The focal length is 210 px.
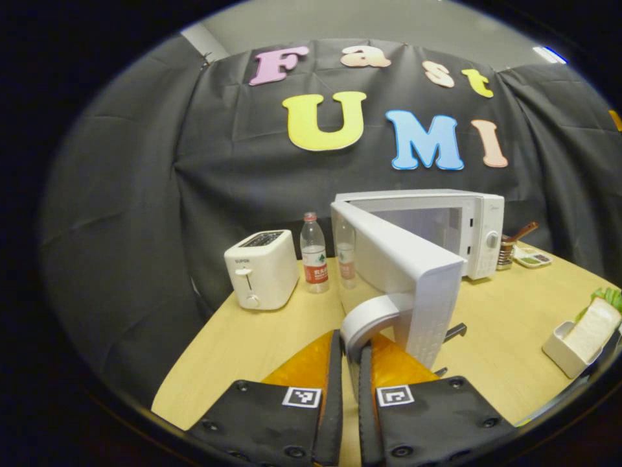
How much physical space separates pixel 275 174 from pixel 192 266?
22.87 inches

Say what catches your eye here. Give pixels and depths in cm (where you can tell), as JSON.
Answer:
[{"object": "small dish", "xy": [532, 259]}, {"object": "light wooden worktop", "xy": [238, 350], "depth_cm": 34.7}, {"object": "rounded white door handle", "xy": [366, 317], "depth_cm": 11.7}, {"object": "small white tray", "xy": [558, 343]}, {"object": "white toaster", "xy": [262, 269], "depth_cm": 46.7}, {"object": "water bottle", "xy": [313, 262]}]

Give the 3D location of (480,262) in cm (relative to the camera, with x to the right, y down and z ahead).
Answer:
(44.2, 8.8, 40.8)

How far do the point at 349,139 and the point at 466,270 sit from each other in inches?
26.62

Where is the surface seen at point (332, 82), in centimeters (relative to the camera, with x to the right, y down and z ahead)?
(5.3, -76.0, 68.8)

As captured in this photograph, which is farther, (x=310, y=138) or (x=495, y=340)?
(x=310, y=138)

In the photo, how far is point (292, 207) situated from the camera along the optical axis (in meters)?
0.777

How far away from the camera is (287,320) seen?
1.462 ft

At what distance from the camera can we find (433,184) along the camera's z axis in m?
0.743

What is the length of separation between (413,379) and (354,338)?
49mm

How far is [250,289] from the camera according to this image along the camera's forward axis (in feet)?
1.568

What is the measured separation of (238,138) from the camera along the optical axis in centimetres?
72.5

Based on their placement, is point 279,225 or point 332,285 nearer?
point 332,285

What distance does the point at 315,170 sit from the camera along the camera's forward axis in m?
0.751

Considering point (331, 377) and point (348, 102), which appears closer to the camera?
point (331, 377)

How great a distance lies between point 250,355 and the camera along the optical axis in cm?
33.3

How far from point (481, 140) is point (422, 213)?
0.702m

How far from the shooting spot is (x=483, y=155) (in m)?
0.681
